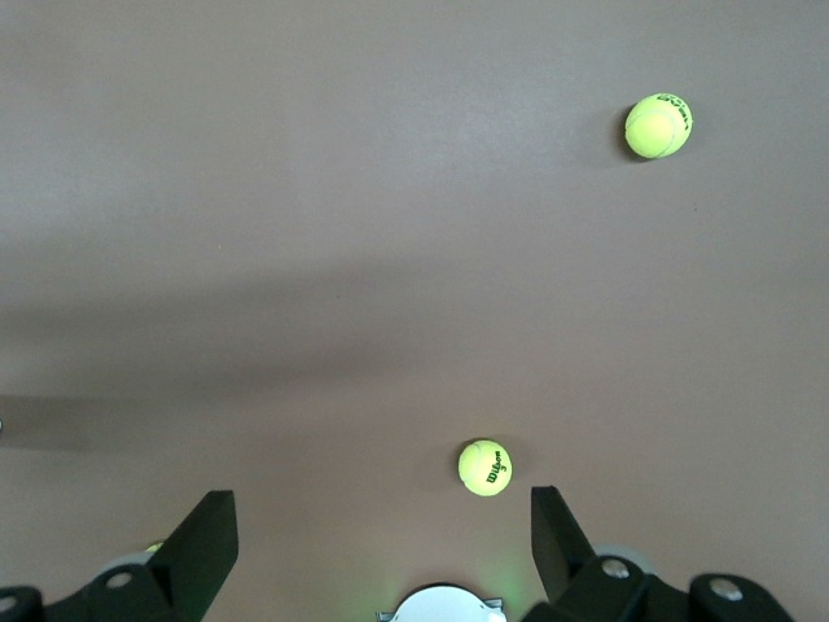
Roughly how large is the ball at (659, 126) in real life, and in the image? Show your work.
Real size ~ 6.6 cm
Opposite edges: (659, 93), (659, 157)
Size in the image = 157 - 93 = 64 px
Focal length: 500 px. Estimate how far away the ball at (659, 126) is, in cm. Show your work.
Depth = focal length * real size / size in the image = 500 * 6.6 / 64 = 51.6 cm
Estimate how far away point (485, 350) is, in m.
0.64
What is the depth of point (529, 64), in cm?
55.8
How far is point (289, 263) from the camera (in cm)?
61.4
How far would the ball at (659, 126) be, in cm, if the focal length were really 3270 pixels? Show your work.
Depth = focal length * real size / size in the image = 3270 * 6.6 / 64 = 337.2 cm
